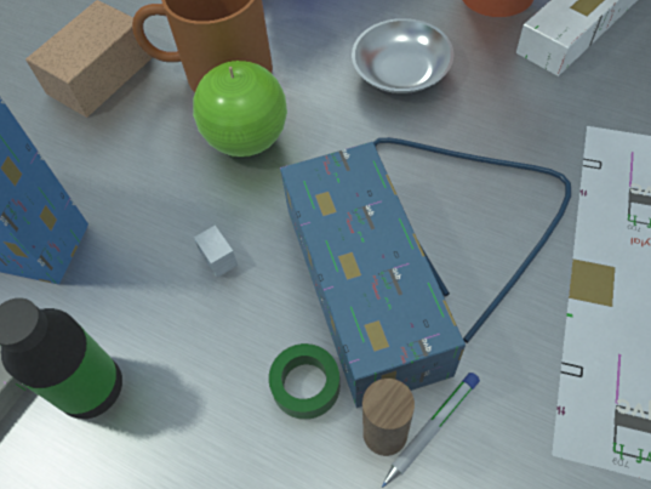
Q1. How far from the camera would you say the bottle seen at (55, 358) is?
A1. around 388 millimeters

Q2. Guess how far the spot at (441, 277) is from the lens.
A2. around 506 millimeters

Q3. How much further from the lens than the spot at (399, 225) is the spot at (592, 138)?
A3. around 108 millimeters

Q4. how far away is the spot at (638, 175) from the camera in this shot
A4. around 545 millimeters

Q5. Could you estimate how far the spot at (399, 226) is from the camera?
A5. around 459 millimeters

